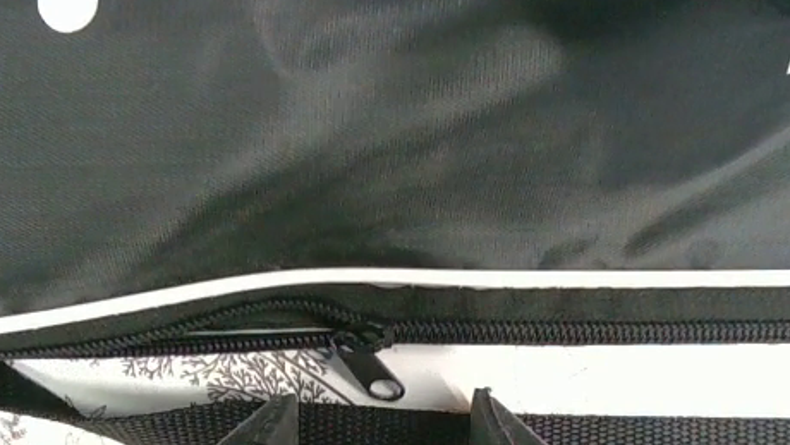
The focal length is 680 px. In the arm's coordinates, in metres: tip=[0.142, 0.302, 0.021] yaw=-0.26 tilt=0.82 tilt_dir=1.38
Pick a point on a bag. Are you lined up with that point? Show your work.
Bag: at (375, 136)
Spot straight below the gripper: (385, 406)
Offset right in the image: about -0.002 m
Offset up in the image: about 0.061 m
Image right, in the arm's axes = (cos(yaw), sin(yaw)) = (cos(-0.26), sin(-0.26)) = (0.966, -0.257)
Image up, in the arm's axes = (-sin(yaw), cos(yaw)) = (0.257, 0.966)
Move = offset right * image right + offset up * image up = -0.002 * (0.966, -0.257) + 0.061 * (0.257, 0.966) = (0.014, 0.059) m
New position = tip + move = (0.142, 0.302) + (0.014, 0.059) = (0.156, 0.361) m
Length of the move = sqrt(0.014^2 + 0.059^2) = 0.061 m
Lined up (within 0.02 m)? 0.061 >= 0.02, so no
